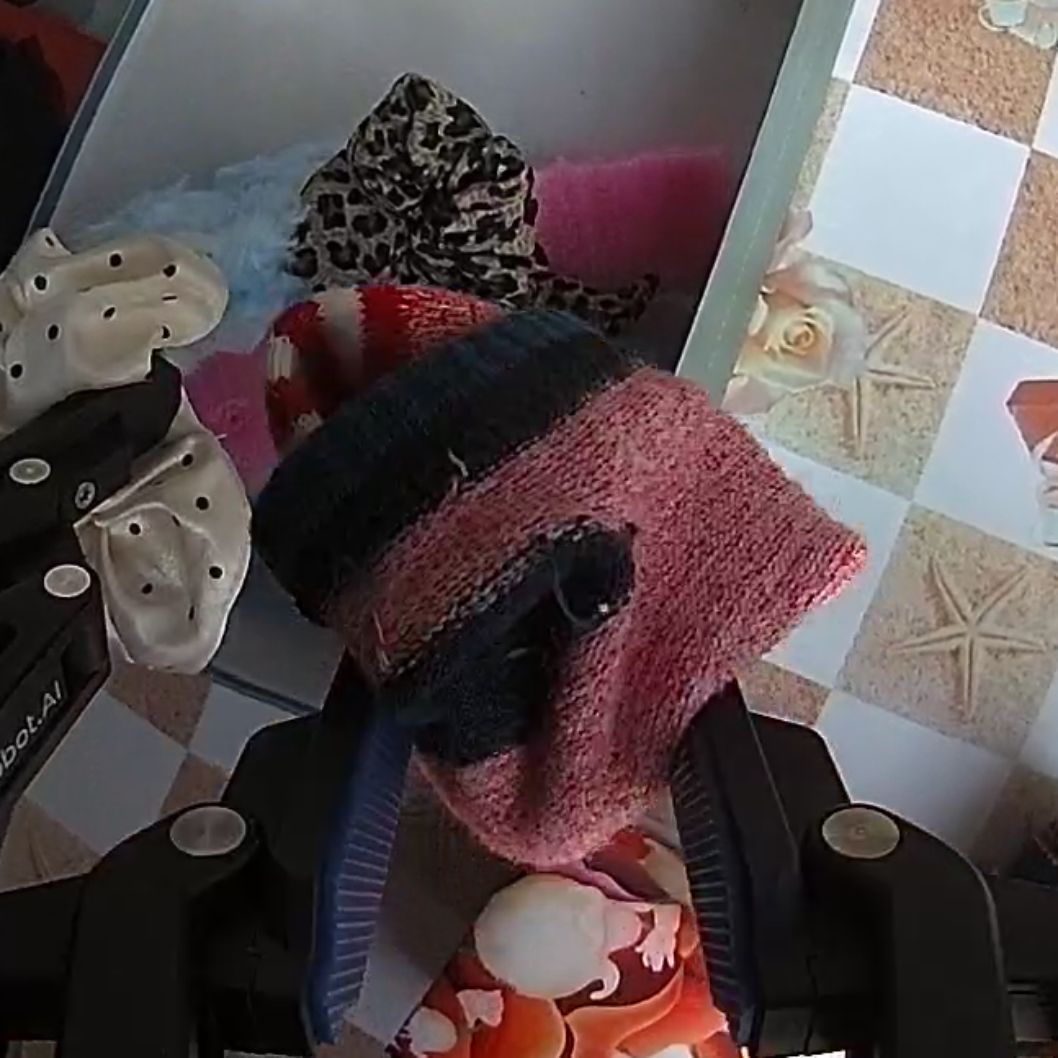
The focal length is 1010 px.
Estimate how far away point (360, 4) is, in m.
0.37
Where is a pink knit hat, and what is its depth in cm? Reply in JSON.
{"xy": [530, 530], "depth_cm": 9.4}
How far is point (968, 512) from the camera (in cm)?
29.0
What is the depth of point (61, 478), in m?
0.15
